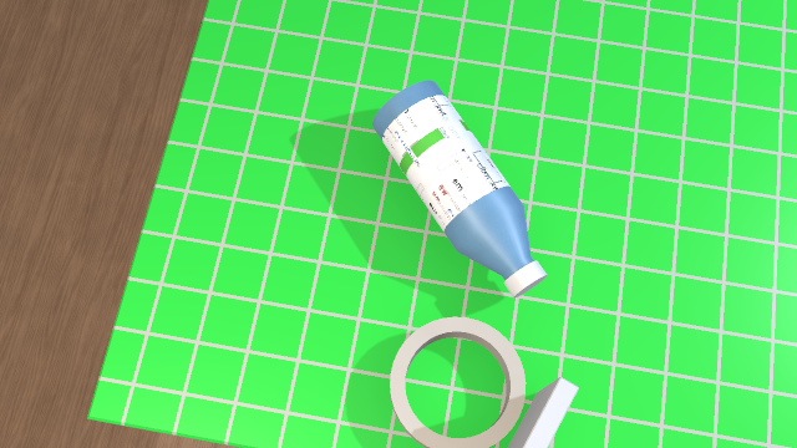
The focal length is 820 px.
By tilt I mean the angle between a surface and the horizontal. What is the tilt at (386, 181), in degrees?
roughly 0 deg
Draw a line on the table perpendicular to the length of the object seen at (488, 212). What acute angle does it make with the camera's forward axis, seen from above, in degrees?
roughly 58 deg
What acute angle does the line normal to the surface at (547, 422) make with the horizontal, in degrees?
roughly 89 deg
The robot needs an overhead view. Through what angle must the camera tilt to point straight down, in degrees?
roughly 18 deg
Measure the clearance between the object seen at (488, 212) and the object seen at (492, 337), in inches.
roughly 1 inch
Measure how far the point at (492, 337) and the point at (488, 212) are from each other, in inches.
roughly 4 inches
